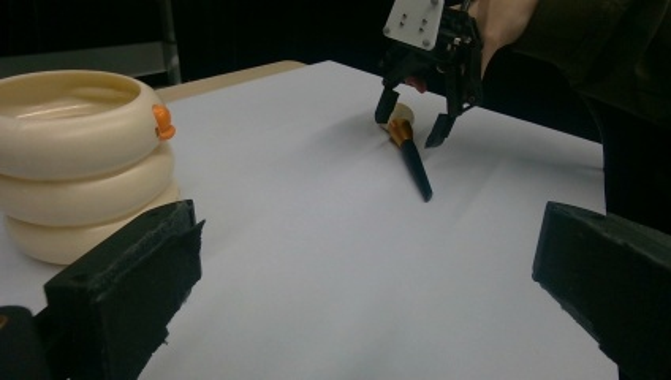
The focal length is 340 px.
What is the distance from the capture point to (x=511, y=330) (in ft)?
0.764

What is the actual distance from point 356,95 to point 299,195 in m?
0.291

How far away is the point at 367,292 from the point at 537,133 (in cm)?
44.0

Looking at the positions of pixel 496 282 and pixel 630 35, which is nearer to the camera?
pixel 496 282

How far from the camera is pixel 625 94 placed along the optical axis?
0.346 meters

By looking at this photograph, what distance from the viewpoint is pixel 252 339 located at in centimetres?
20.2

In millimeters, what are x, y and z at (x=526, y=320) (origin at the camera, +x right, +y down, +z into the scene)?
(135, 92, 241)

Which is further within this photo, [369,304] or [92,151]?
[369,304]

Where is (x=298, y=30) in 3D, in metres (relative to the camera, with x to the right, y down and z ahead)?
(-0.158, -0.674, 1.450)

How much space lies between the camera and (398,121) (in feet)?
1.435

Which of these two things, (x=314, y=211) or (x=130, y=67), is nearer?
(x=314, y=211)

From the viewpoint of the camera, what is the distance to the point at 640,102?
13.53 inches

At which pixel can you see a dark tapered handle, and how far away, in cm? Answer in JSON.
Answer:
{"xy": [412, 165], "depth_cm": 37.7}

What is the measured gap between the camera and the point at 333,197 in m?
0.327

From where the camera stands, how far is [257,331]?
0.206 m

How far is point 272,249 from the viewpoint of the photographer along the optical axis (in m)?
0.262

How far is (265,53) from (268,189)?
1.416 m

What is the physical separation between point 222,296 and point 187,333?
3.0 cm
